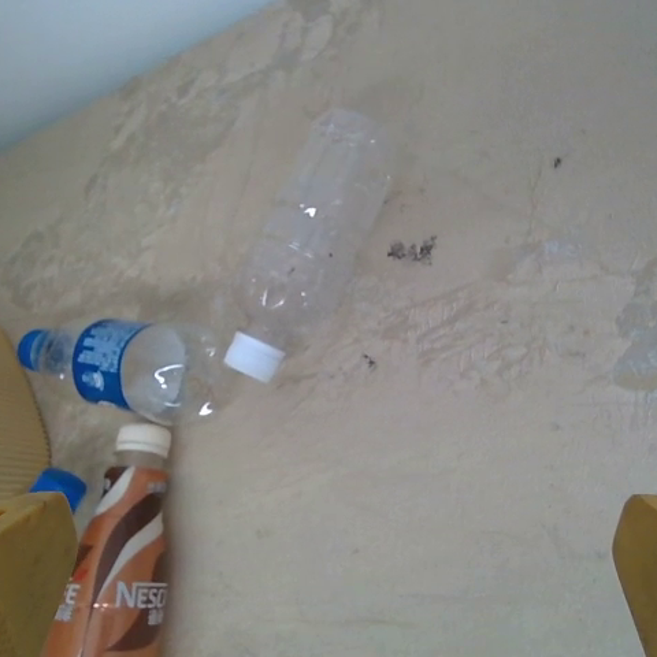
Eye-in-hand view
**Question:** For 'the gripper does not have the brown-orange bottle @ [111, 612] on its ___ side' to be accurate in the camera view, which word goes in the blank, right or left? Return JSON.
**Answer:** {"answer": "right"}

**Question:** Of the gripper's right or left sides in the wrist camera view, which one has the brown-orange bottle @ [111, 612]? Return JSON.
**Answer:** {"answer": "left"}

